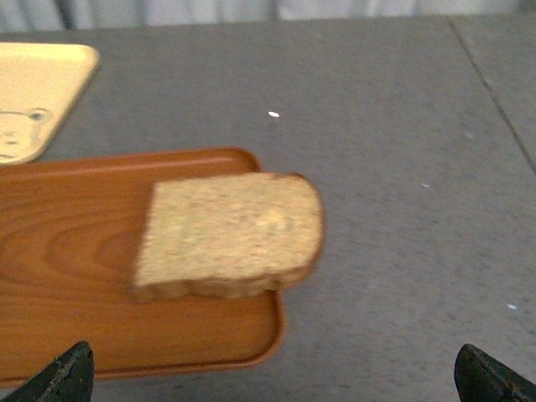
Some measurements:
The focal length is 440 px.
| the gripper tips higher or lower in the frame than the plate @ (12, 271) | lower |
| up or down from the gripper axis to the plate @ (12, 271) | down |
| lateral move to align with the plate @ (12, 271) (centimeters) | 19.1 left |
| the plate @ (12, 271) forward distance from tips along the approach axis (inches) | 8.7 |
